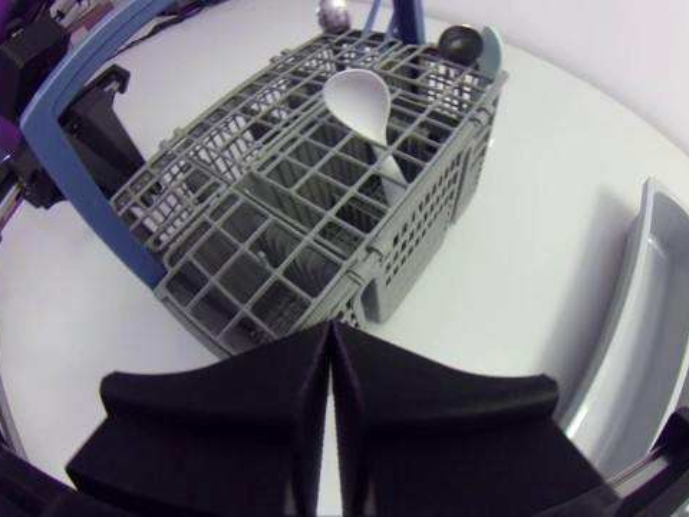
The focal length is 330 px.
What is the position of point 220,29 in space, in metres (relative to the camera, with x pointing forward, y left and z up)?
(0.566, 0.279, 0.516)

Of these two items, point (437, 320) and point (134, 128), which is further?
point (134, 128)

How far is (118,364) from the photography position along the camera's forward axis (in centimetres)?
23.8

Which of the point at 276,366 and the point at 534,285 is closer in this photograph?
the point at 276,366

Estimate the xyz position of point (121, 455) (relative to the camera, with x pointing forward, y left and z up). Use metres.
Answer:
(0.030, 0.029, -0.027)

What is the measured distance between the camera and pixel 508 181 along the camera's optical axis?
0.910ft

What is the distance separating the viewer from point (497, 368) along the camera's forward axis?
0.20 metres

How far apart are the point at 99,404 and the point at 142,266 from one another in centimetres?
20.6

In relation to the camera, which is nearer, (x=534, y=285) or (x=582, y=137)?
(x=534, y=285)

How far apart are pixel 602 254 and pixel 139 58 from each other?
0.98m

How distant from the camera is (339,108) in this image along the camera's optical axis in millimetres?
160

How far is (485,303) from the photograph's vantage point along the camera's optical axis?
0.749 feet

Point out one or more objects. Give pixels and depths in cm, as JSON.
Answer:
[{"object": "white spoon", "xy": [368, 106], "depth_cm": 16.1}]

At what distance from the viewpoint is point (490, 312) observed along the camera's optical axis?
225mm

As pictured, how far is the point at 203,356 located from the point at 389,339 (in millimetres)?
145

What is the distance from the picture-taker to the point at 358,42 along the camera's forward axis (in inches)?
7.91

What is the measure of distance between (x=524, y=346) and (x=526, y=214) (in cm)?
11.9

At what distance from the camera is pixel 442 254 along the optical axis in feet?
0.82
